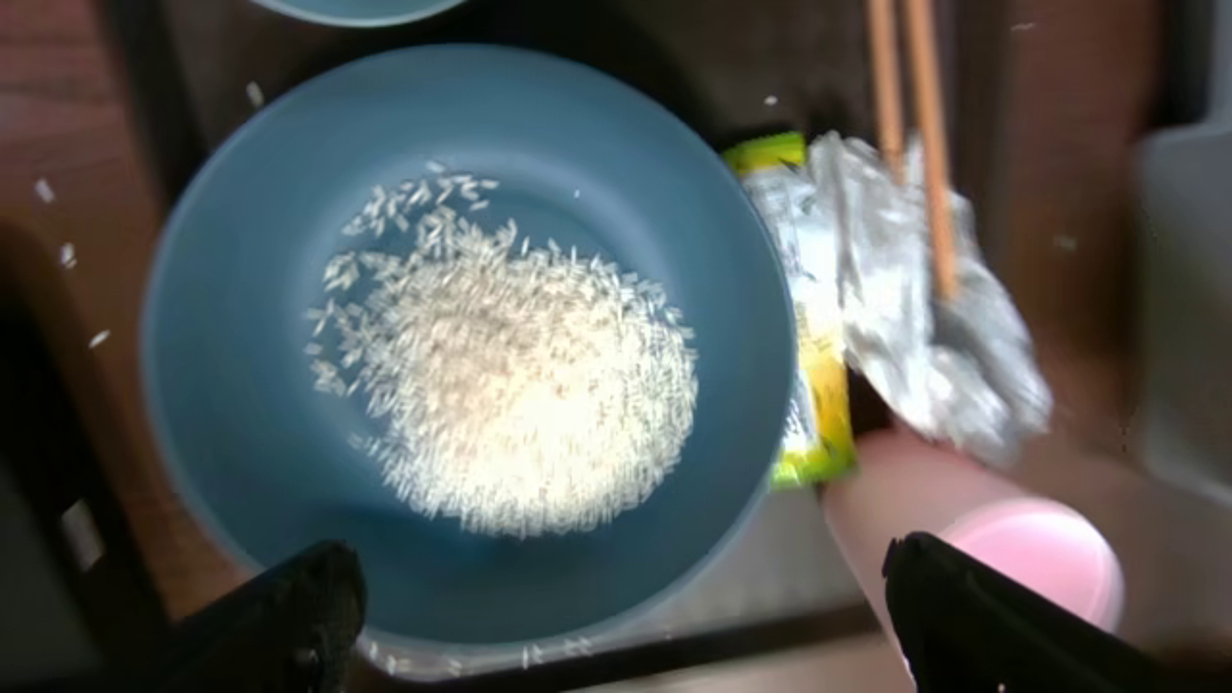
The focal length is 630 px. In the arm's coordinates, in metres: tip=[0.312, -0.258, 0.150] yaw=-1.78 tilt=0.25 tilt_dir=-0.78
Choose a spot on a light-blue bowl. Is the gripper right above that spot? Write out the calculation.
Light-blue bowl: at (618, 185)
Going straight down, the gripper lands at: (564, 340)
Offset right in the image: about 0.020 m
Offset up in the image: about 0.057 m
Image right, in the arm's axes = (cos(yaw), sin(yaw)) = (cos(-1.78), sin(-1.78)) = (-0.208, -0.978)
Image up, in the arm's axes = (-sin(yaw), cos(yaw)) = (0.978, -0.208)
Move = offset right * image right + offset up * image up = 0.020 * (-0.208, -0.978) + 0.057 * (0.978, -0.208) = (0.052, -0.031) m
Goal = tip + move = (0.312, -0.258) + (0.052, -0.031) = (0.364, -0.289) m
Length of the move = sqrt(0.052^2 + (-0.031)^2) = 0.061 m
Lined up (within 0.02 m)? 0.061 >= 0.02, so no
